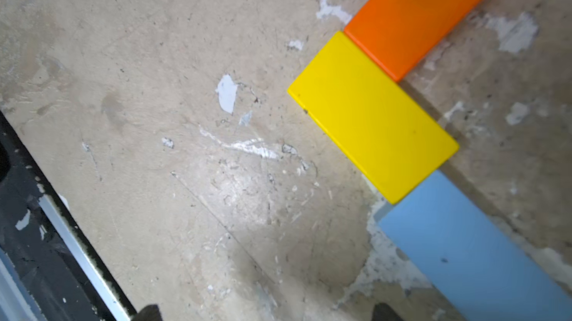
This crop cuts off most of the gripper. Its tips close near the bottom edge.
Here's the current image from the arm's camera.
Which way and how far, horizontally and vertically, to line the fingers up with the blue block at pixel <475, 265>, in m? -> right by 0.074 m, up by 0.019 m
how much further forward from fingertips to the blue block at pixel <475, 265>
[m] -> 0.006 m
